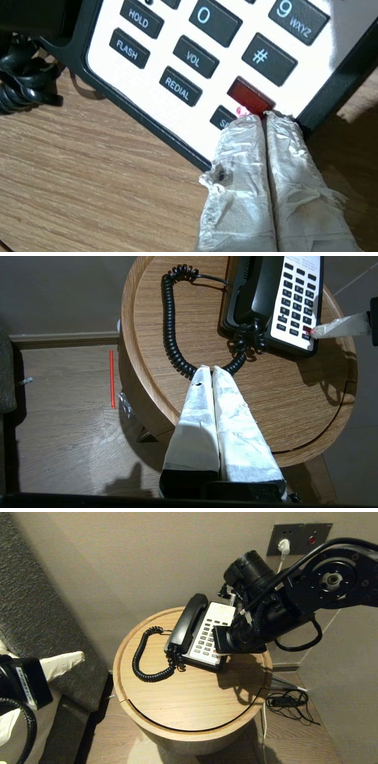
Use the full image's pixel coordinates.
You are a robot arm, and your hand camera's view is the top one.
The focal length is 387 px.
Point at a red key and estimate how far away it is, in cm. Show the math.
Position in the image: (251, 96)
Endpoints: (232, 84), (267, 110)
Size in the image = sqrt((267 - 232)^2 + (110 - 84)^2) = 44 px
Real size: about 1.3 cm
Distance from the camera = focal length * real size / size in the image = 387 * 1.3 / 44 = 11.4 cm
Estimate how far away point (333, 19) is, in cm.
10.1
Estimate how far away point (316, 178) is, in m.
0.094
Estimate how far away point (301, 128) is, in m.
0.118
